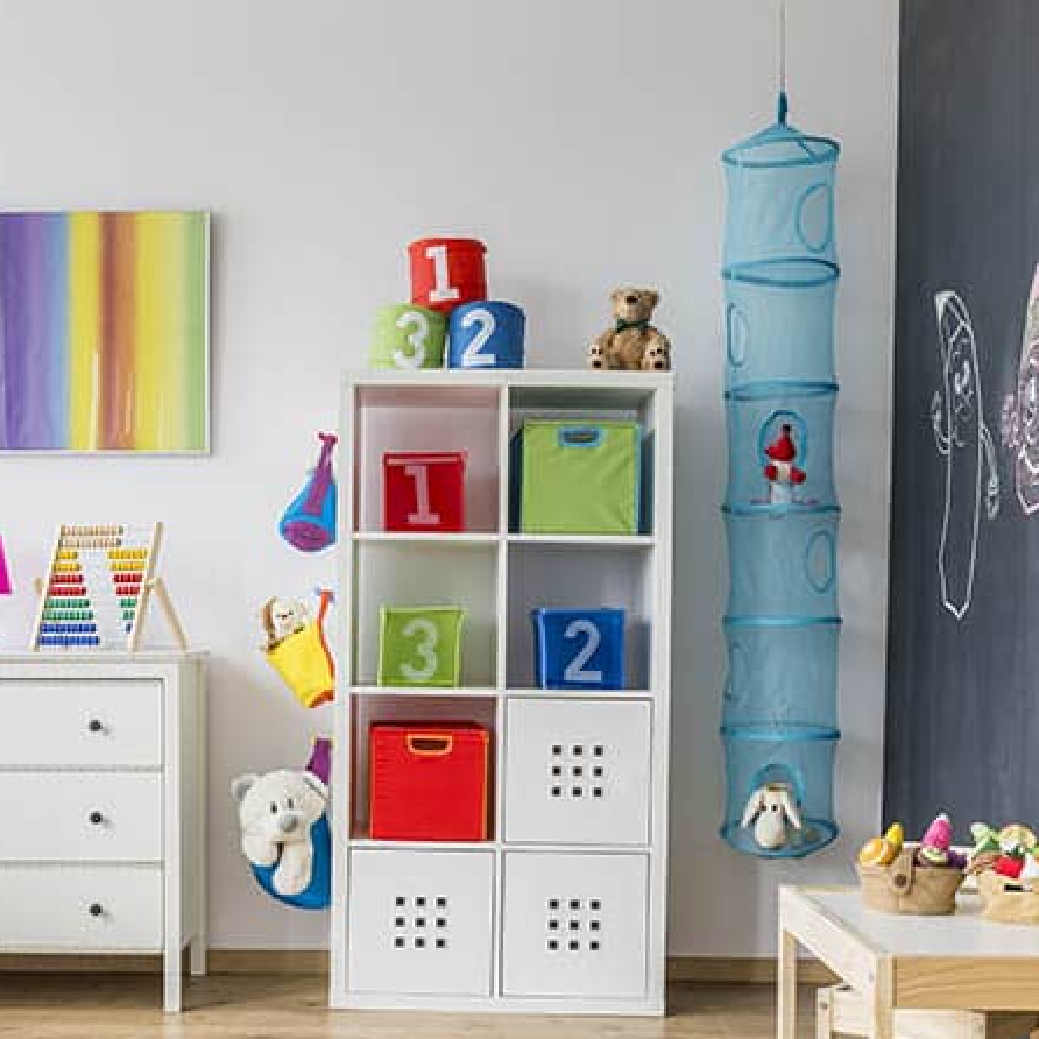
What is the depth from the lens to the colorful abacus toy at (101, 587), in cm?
367.4
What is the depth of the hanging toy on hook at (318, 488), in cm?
367.0
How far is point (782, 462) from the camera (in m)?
3.52
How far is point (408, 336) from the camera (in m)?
3.50
